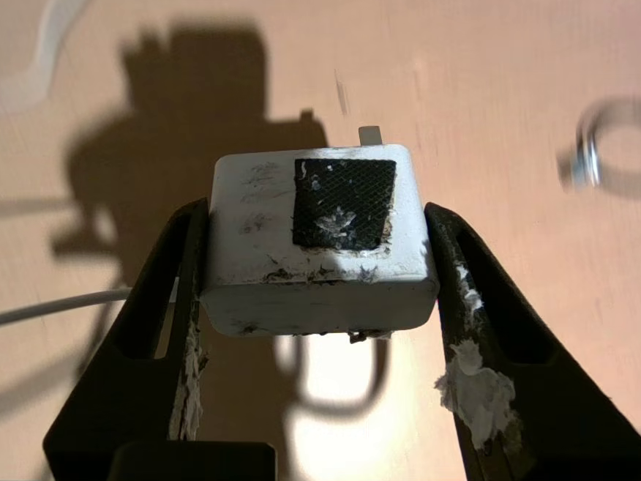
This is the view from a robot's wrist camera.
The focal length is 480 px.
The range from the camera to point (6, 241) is 24.2 cm.
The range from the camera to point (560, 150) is 27.9 cm.
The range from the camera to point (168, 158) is 25.5 cm.
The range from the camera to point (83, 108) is 25.1 cm.
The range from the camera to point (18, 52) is 24.9 cm.
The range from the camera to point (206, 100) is 25.8 cm.
